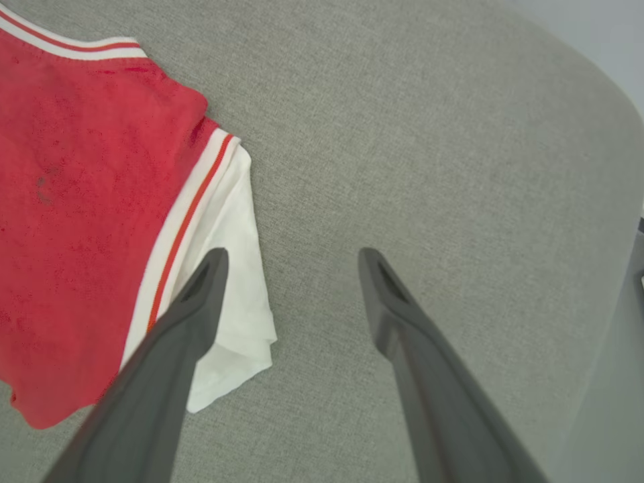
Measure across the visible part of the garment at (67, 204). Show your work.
True size: about 23.2 cm
Opposite edges: (67, 39), (67, 415)
Apparent size = 415 - 39 = 376 px
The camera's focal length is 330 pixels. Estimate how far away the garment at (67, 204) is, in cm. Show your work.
Depth = focal length * true size / apparent size = 330 * 23.2 / 376 = 20.4 cm
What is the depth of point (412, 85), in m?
0.236
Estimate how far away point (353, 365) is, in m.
0.221
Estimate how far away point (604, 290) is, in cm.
26.1
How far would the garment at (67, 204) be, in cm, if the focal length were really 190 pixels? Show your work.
Depth = focal length * true size / apparent size = 190 * 23.2 / 376 = 11.7 cm
